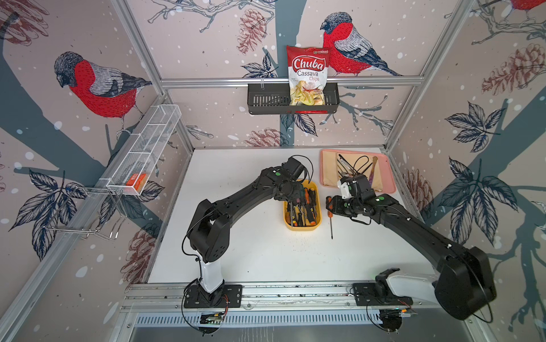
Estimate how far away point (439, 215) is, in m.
0.892
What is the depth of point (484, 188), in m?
0.696
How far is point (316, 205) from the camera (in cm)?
95.1
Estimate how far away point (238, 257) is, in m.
0.846
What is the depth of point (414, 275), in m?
0.573
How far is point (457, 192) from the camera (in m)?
0.798
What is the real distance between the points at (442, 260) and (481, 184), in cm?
46.2
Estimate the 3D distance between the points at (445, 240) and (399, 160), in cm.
80.7
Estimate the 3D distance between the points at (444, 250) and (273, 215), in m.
0.642
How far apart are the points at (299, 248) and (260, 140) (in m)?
0.659
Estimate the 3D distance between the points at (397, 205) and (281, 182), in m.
0.334
